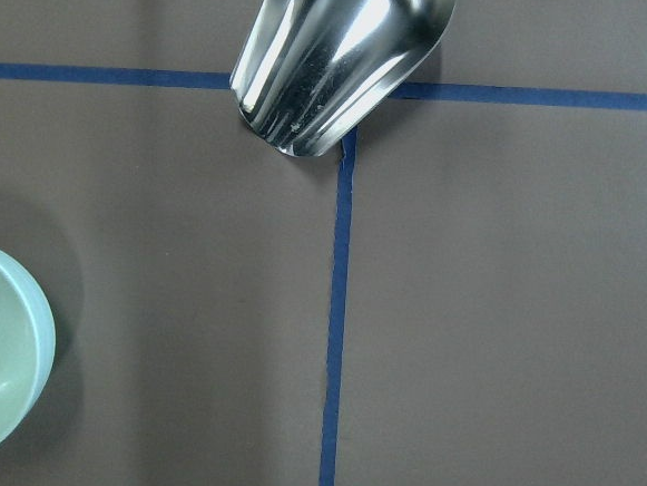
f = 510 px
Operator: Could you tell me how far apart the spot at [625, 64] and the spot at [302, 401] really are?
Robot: It's about 292 millimetres.
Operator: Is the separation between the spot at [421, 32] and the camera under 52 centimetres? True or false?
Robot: true
